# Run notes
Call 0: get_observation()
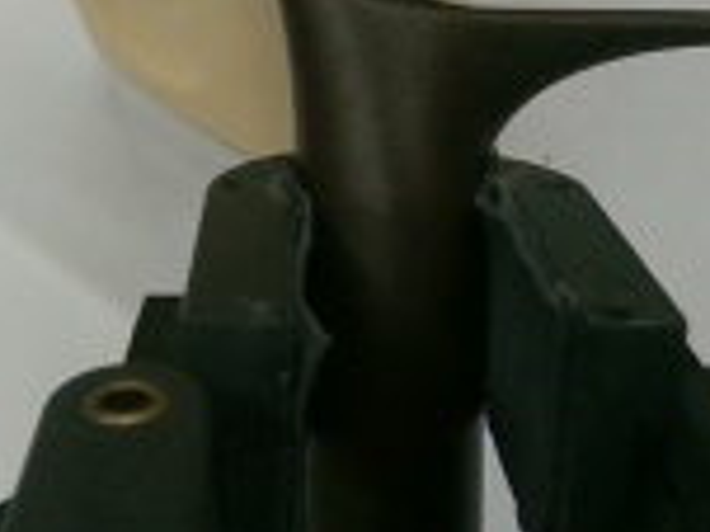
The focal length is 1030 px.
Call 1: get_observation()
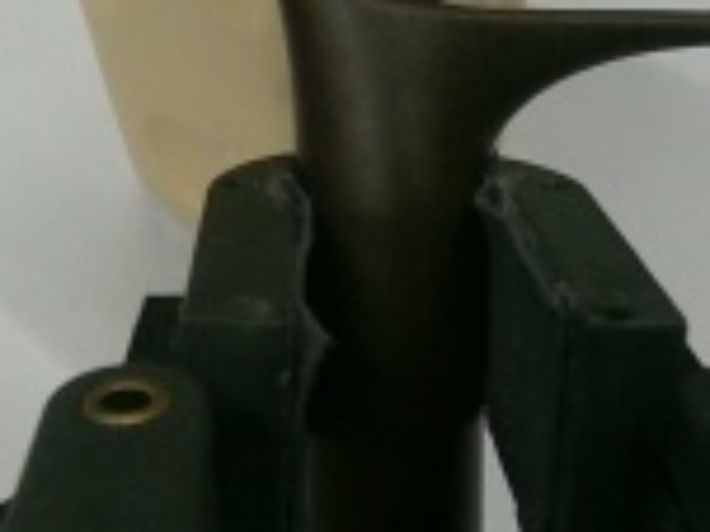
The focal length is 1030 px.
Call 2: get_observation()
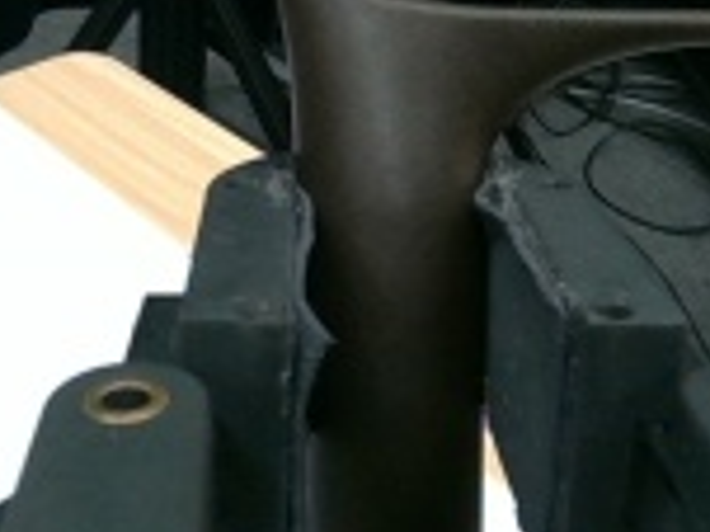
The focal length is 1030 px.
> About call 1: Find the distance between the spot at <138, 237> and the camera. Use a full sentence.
The camera sees the spot at <138, 237> at a depth of 27.6 cm.
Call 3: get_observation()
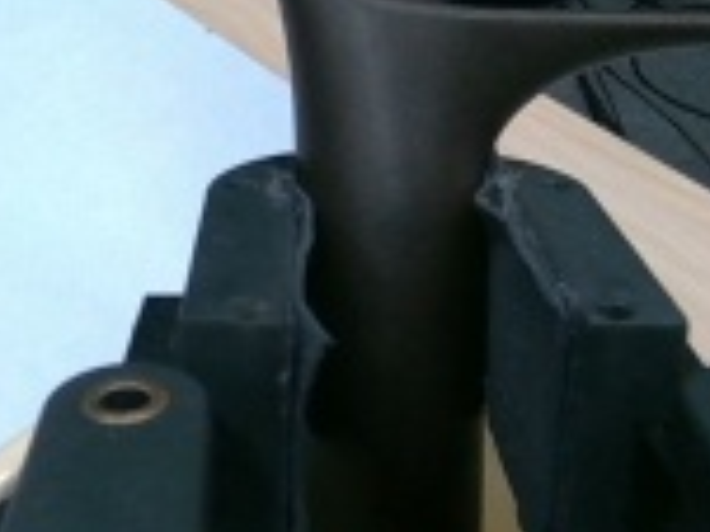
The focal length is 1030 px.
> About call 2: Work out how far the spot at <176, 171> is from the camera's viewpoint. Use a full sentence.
Relative to the camera, the spot at <176, 171> sits at a depth of 50.0 cm.
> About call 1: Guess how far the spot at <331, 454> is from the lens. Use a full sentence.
From the lens, the spot at <331, 454> is about 9.2 cm away.
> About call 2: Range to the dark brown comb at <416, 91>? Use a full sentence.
The dark brown comb at <416, 91> is at a depth of 9.1 cm.
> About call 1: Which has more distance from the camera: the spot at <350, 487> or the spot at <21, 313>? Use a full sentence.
Looking at the spot at <21, 313> and the spot at <350, 487>, the one further back is the spot at <21, 313>.
